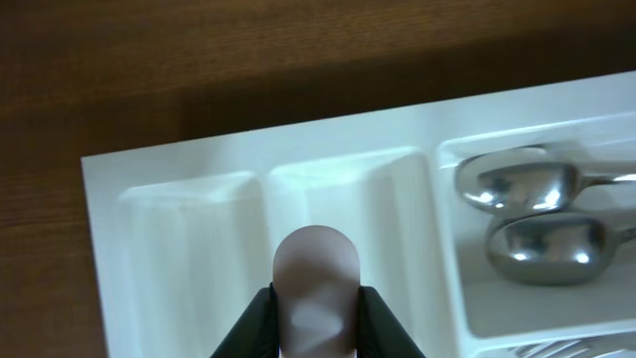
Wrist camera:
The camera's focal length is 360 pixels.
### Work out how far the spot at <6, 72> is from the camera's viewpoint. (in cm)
25.1 centimetres

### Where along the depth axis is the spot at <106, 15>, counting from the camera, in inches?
9.7 inches

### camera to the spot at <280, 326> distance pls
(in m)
0.090 metres

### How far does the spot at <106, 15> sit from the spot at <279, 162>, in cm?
17.6 centimetres

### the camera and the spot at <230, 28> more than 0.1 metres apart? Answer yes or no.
yes

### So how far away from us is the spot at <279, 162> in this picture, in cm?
18.5 centimetres

